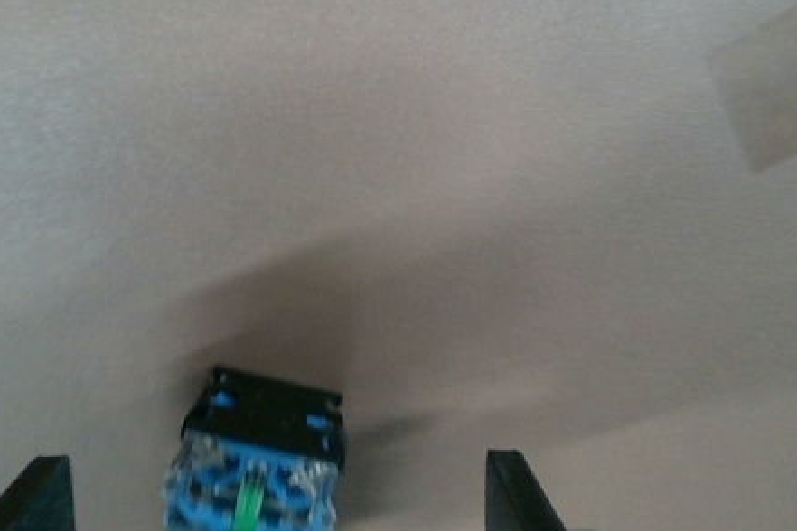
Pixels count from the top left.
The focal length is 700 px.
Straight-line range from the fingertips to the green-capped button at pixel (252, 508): 0.018 m.
